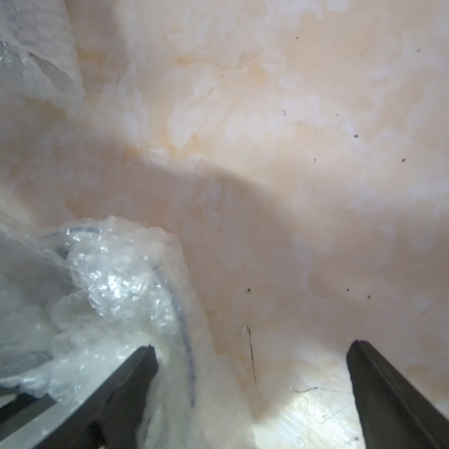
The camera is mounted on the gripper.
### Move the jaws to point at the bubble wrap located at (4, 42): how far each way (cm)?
Left 16.1 cm; up 10.9 cm.

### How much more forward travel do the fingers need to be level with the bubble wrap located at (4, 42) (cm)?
12.5 cm.

